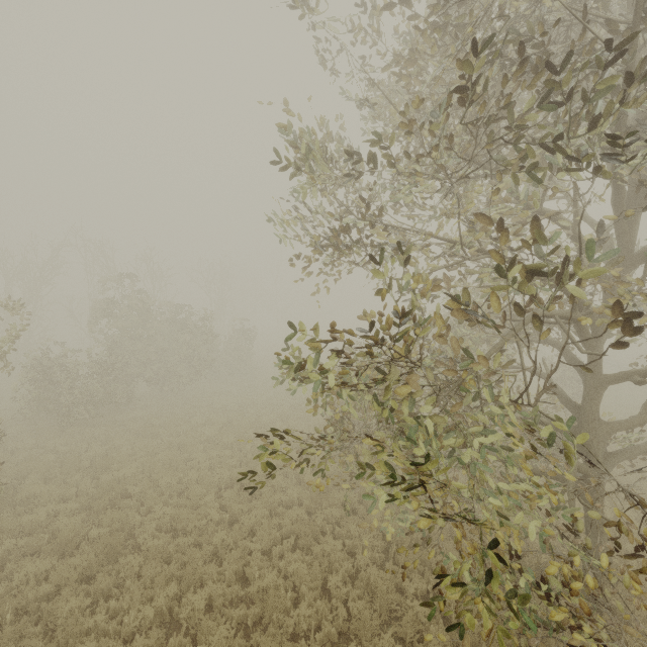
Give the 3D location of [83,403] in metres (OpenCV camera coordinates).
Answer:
(-12.01, 4.02, 16.19)

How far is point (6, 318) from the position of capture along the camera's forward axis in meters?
24.5

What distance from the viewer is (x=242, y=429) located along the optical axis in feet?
52.2

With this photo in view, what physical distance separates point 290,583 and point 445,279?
8.06 m

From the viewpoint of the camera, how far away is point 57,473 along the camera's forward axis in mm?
12086

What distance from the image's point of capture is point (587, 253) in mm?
3055

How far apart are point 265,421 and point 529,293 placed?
15644mm

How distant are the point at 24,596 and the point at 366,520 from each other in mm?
8214

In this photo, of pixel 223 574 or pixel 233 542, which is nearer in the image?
pixel 223 574

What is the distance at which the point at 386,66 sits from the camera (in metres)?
5.91

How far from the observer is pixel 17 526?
9.16m

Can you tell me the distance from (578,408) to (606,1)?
752 centimetres

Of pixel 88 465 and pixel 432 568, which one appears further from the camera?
pixel 88 465

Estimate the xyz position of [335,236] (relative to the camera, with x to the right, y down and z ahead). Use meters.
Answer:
(0.18, -1.35, 5.01)

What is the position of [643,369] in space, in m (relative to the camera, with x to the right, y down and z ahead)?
(6.17, 0.89, 6.24)

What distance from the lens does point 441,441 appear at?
4422mm

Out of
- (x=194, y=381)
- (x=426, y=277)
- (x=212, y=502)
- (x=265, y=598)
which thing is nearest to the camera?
(x=426, y=277)

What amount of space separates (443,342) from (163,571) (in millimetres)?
8240

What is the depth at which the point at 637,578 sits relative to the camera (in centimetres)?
275

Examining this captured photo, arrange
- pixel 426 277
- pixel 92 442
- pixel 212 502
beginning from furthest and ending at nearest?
1. pixel 92 442
2. pixel 212 502
3. pixel 426 277

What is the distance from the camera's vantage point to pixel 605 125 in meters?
3.32

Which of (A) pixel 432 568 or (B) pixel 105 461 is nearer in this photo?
(A) pixel 432 568

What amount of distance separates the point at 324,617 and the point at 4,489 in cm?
1072
